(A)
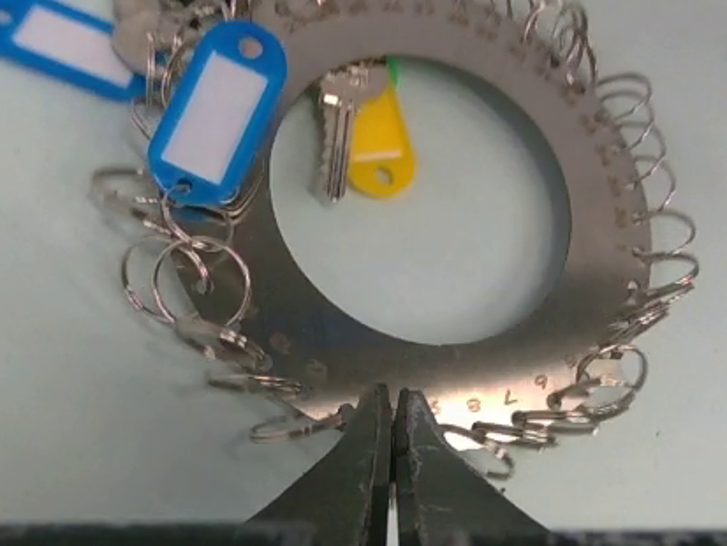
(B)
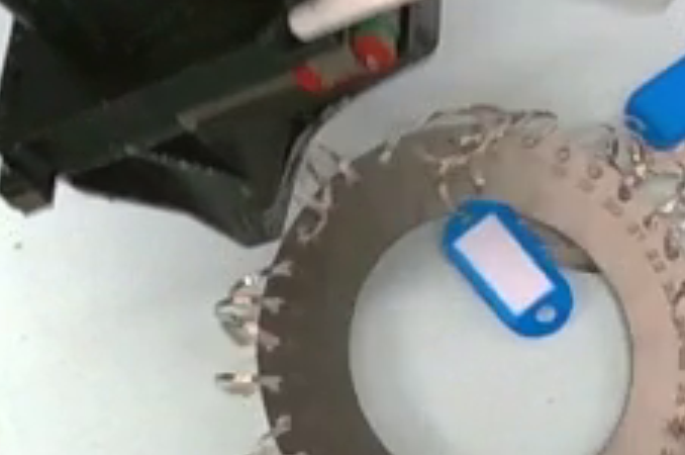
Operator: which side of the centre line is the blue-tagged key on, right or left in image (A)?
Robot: left
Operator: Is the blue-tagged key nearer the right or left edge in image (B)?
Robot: right
